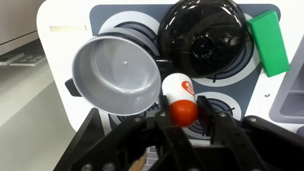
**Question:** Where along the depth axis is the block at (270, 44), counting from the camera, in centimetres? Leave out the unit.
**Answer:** 23.2

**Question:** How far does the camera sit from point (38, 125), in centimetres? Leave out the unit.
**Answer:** 61.1

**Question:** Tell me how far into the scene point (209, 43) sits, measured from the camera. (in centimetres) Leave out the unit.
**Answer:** 23.5

